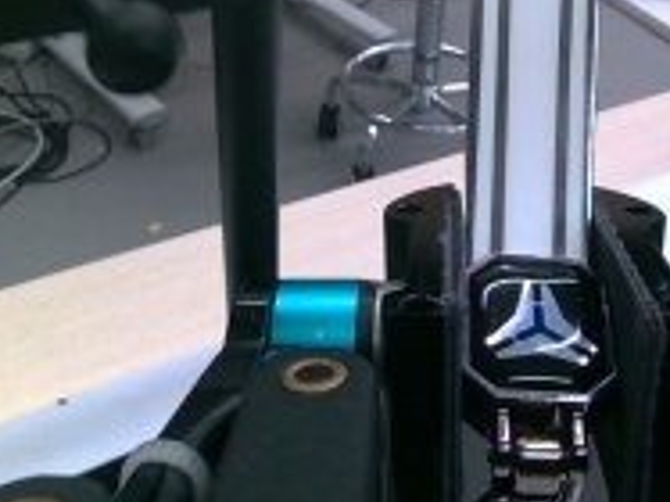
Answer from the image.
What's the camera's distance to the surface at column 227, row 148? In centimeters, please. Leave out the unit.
14.9
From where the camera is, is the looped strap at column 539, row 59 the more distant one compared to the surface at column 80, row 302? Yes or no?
No.
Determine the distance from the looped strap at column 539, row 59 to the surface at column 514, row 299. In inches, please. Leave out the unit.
1.2
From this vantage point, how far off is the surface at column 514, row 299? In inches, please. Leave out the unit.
3.5
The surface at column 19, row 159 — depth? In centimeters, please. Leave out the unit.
148.1
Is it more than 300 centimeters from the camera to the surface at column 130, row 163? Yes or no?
No.
